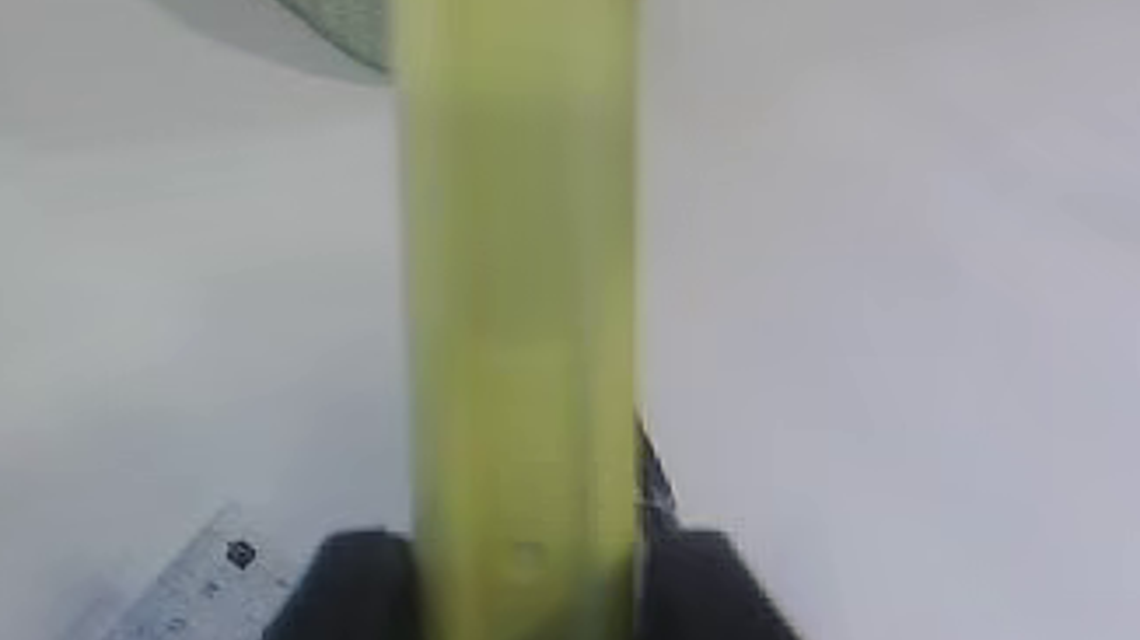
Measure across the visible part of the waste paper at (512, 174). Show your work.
Actual span ≈ 1.4 cm
Opposite edges: (404, 178), (638, 171)
Span in pixels = sqrt((638 - 404)^2 + (178 - 171)^2) = 234 px
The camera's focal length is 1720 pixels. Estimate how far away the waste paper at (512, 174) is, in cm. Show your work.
Depth = focal length * actual span / span in pixels = 1720 * 1.4 / 234 = 10.3 cm
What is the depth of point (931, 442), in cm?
44.6
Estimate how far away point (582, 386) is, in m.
0.103
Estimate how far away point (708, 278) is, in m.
0.469
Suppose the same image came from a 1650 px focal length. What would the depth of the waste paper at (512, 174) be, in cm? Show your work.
Depth = focal length * actual span / span in pixels = 1650 * 1.4 / 234 = 9.9 cm
